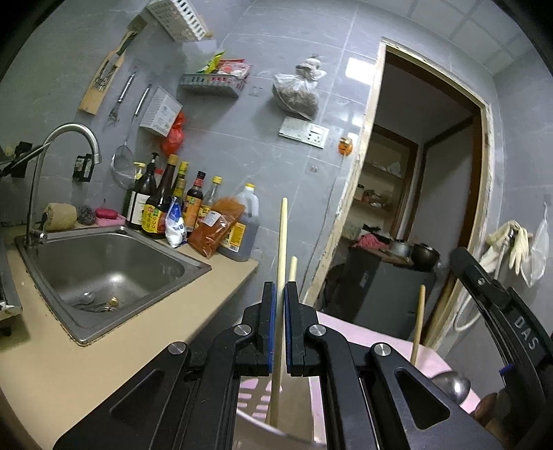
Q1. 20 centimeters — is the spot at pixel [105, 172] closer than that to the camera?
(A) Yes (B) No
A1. (B)

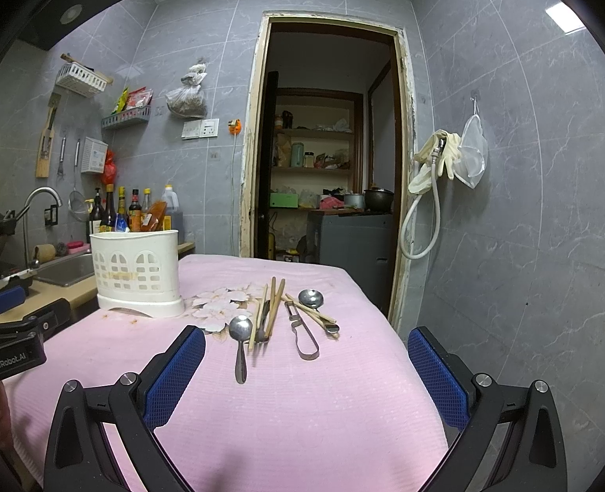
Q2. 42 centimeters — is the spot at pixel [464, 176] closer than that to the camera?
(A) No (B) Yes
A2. (A)

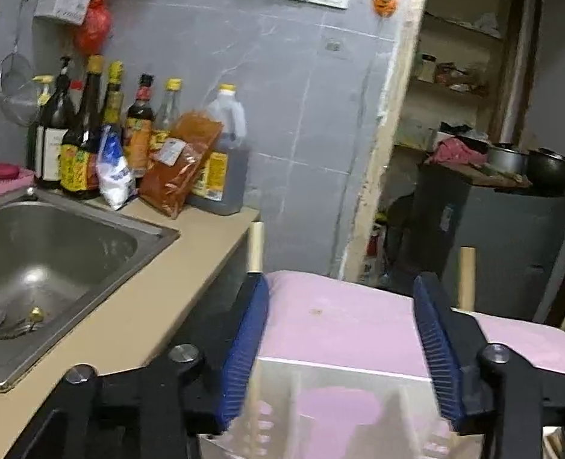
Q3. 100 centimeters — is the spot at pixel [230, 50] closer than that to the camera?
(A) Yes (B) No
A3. (A)

